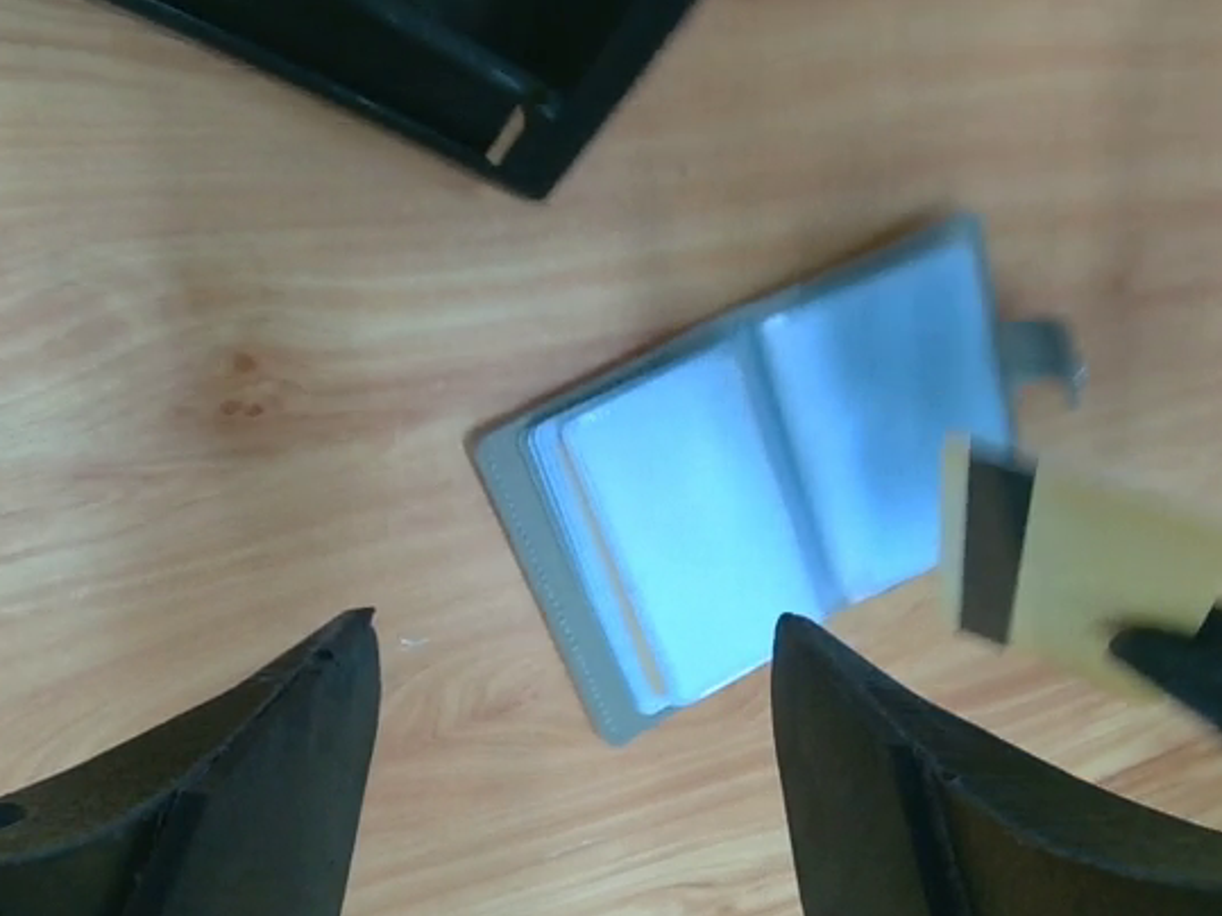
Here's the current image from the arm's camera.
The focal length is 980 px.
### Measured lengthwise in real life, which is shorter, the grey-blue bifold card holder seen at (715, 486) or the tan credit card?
tan credit card

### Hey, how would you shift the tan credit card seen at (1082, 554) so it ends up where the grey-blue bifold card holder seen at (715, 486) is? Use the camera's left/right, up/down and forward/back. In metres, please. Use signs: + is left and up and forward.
[0.065, 0.016, 0.073]

